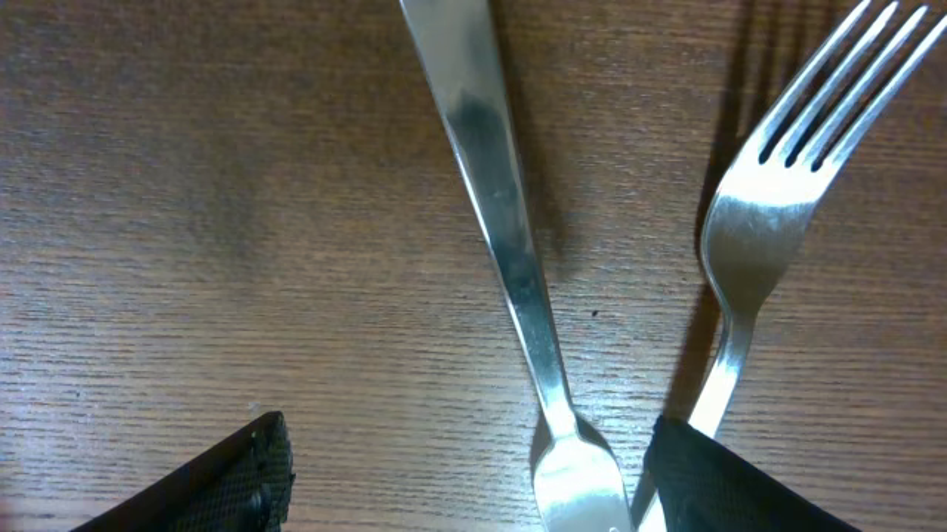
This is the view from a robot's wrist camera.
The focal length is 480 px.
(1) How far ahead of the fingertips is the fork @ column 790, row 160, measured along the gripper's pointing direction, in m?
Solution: 0.038
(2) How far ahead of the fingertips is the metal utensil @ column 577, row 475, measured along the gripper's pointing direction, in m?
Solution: 0.029
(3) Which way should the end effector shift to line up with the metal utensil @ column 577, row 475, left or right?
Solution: right
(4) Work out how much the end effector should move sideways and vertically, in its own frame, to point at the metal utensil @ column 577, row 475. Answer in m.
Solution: right 0.031; down 0.042
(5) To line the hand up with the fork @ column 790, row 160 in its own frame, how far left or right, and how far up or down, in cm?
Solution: right 7.3; up 4.8
